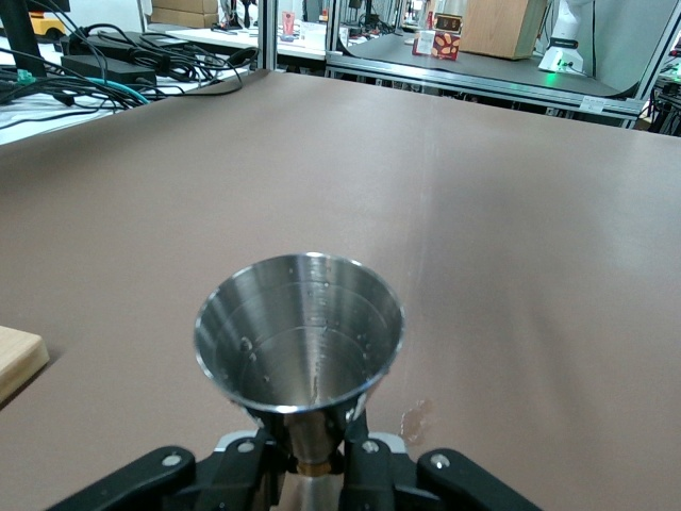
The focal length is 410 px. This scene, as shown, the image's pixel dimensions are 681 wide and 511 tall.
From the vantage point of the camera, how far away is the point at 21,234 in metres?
0.329

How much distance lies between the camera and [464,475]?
103mm

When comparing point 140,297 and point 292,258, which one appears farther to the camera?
point 140,297

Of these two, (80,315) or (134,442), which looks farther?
(80,315)

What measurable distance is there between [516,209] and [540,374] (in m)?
0.274

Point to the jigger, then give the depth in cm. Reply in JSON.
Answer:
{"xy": [300, 339], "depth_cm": 13.1}

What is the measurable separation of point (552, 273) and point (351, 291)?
0.311m

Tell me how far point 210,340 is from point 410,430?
148 millimetres

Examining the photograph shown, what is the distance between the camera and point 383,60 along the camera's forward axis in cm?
165.4

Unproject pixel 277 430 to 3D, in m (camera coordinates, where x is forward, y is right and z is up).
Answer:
(0.106, -0.017, -0.044)

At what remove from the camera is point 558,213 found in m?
0.493

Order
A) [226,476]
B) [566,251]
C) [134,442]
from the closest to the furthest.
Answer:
1. [226,476]
2. [134,442]
3. [566,251]

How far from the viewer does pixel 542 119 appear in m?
0.982

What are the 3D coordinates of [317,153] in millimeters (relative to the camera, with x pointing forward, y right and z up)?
(576, -37, 149)

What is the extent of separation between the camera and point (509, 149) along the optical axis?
70.9cm

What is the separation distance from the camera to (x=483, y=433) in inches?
8.65

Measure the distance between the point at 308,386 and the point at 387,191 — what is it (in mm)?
378

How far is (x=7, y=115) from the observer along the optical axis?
573 mm
